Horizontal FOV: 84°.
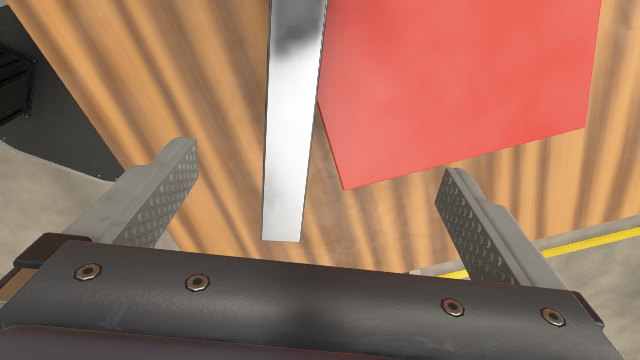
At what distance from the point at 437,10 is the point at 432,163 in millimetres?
128

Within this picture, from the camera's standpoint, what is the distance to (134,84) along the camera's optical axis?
0.391 meters

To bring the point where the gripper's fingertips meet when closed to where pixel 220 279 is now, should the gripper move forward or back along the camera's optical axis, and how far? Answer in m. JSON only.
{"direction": "back", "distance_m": 0.093}

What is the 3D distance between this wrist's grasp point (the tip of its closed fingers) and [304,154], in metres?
0.110

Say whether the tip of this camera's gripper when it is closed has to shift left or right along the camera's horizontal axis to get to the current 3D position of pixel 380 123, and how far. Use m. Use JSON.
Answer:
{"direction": "right", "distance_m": 0.051}

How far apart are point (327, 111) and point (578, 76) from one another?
204 millimetres

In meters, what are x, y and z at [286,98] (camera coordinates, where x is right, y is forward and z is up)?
(-0.023, 0.248, 0.057)

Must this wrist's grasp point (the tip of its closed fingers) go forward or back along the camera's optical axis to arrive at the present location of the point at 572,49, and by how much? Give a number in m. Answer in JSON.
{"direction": "forward", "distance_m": 0.112}

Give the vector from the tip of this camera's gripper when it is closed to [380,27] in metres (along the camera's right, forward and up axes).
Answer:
(0.044, 0.097, 0.107)

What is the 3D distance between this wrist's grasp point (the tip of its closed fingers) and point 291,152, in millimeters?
110

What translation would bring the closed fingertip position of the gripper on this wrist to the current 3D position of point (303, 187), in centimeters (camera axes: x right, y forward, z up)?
(-1.4, 12.4, -1.0)

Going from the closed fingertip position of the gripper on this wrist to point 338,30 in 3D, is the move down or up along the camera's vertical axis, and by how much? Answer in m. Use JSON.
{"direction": "up", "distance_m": 0.105}

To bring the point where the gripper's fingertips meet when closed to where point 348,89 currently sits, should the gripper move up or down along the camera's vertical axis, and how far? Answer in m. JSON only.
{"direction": "up", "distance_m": 0.068}

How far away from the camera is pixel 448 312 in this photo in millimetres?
70

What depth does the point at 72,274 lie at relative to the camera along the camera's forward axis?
6.7cm

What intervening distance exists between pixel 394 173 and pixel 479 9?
0.473 ft

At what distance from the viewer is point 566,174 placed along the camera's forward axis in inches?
19.10

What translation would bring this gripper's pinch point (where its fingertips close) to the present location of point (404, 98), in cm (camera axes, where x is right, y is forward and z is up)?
(6.8, 12.6, 6.2)

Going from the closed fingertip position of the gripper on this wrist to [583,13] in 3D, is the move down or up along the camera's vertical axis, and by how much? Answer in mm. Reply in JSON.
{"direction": "up", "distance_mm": 119}

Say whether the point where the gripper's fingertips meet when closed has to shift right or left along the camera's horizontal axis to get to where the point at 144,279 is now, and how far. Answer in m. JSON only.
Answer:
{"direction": "left", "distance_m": 0.034}
